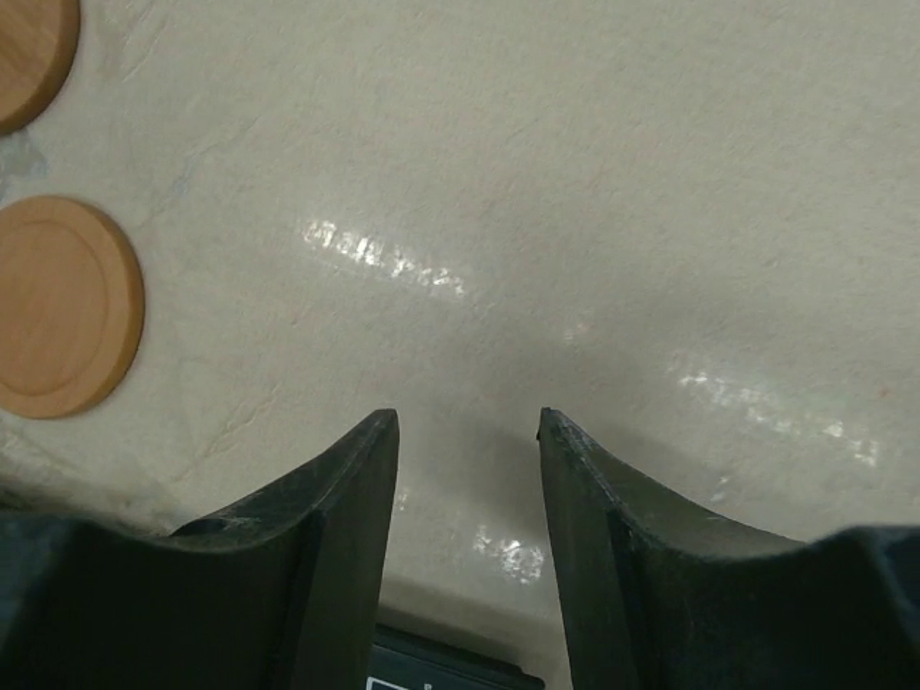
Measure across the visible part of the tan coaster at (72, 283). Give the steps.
Real size ~ 8.4 cm
Edge pixels: (71, 200), (71, 413)
Apparent size = 413 - 200 = 213 px
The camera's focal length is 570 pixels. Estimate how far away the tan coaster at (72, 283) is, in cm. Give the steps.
Distance from the camera = focal length * real size / apparent size = 570 * 8.4 / 213 = 22.5 cm
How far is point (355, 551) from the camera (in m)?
0.097
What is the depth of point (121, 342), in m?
0.215
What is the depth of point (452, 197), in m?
0.191
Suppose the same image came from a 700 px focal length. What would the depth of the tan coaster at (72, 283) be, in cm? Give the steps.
Distance from the camera = focal length * real size / apparent size = 700 * 8.4 / 213 = 27.6 cm
